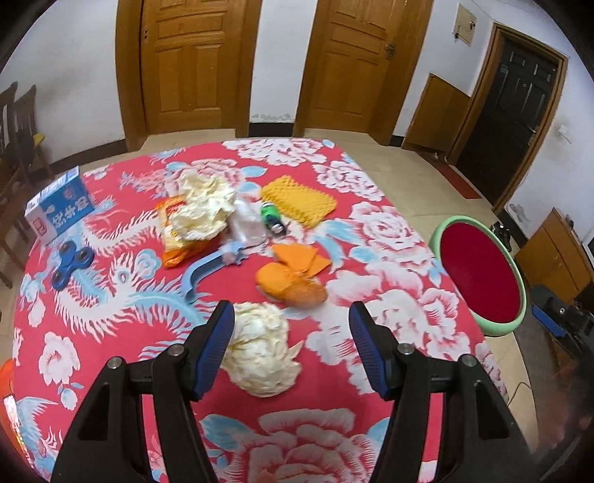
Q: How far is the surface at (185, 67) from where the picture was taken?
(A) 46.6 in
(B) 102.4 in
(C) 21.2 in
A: (A)
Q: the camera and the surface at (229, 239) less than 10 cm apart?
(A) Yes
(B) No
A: (B)
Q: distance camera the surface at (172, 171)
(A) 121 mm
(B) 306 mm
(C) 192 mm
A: (B)
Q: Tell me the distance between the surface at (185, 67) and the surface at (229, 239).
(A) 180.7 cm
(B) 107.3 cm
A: (A)
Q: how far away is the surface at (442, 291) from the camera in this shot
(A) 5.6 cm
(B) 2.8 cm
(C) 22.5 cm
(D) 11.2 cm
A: (C)
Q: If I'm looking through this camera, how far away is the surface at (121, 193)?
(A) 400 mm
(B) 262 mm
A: (B)
